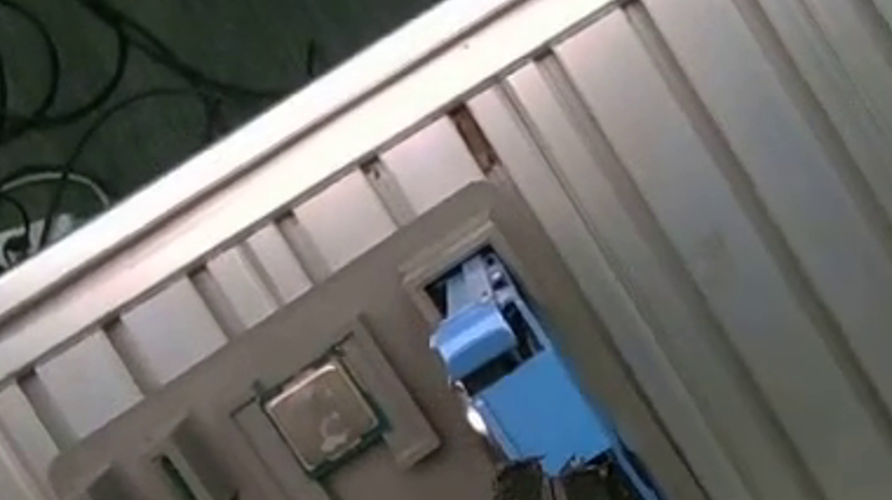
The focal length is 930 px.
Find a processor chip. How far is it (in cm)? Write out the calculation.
Position in the image: (325, 411)
Edges: (298, 378), (349, 454)
Size in pixels = √((349 − 298)² + (454 − 378)²) = 92 px
Real size ≈ 3.5 cm
Depth = focal length × real size ÷ size in pixels = 930 × 3.5 ÷ 92 = 35.4 cm
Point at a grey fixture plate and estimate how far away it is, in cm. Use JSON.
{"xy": [419, 247], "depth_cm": 35.7}
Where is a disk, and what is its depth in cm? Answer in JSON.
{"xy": [543, 421], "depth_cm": 20.6}
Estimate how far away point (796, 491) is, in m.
0.369
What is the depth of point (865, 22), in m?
0.369
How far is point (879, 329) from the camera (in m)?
0.369
